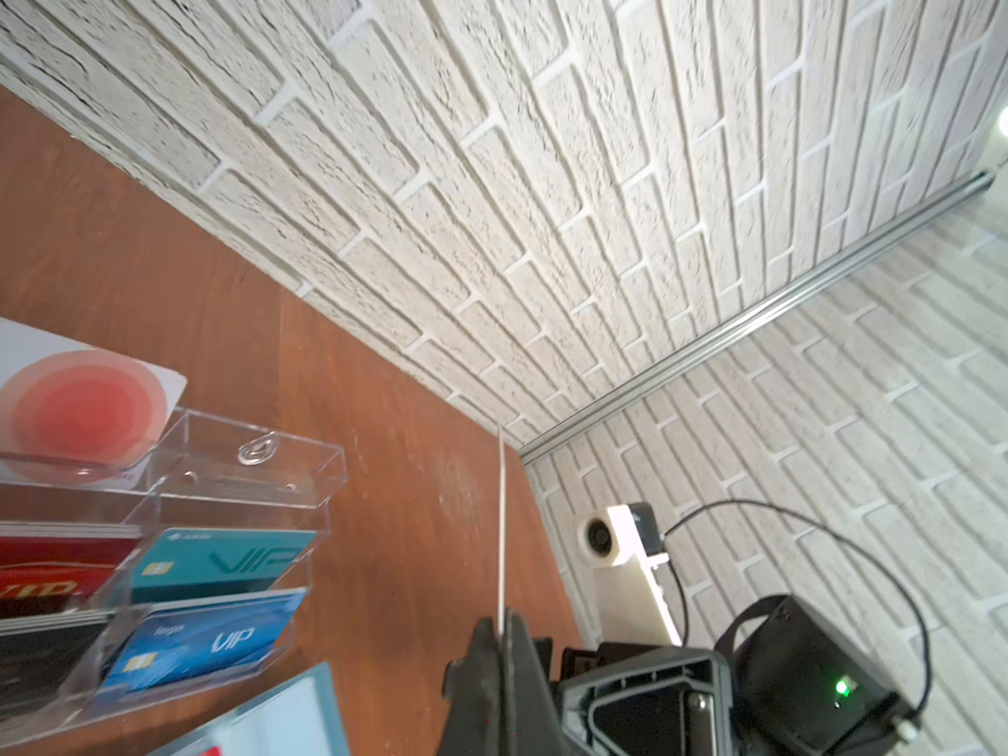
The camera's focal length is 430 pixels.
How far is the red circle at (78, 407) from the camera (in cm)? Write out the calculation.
Real size ≈ 4.4 cm
Endpoints: (71, 460), (86, 349)
Apparent size = sqrt((86 - 71)^2 + (460 - 349)^2) = 112 px
Depth = focal length * real size / apparent size = 430 * 4.4 / 112 = 16.9 cm
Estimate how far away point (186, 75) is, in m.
0.356
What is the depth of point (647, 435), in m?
0.866
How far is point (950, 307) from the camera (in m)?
0.697
